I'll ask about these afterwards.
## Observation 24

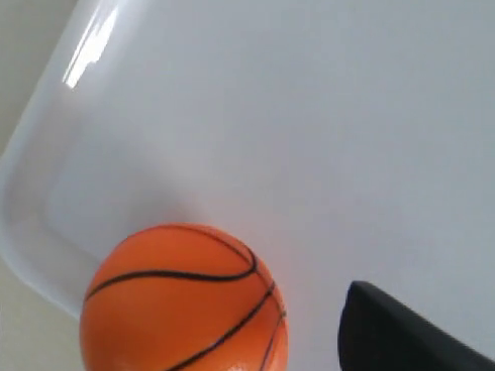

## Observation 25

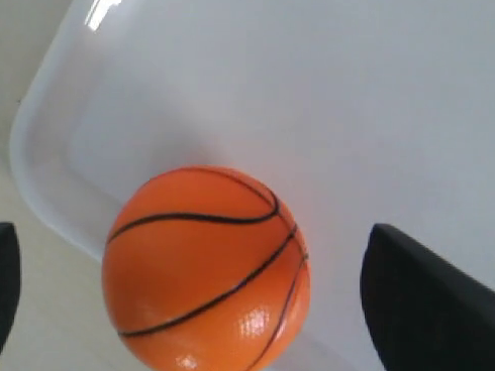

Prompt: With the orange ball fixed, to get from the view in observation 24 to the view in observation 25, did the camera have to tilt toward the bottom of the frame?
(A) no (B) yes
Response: B

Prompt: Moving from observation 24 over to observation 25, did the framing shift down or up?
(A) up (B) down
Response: B

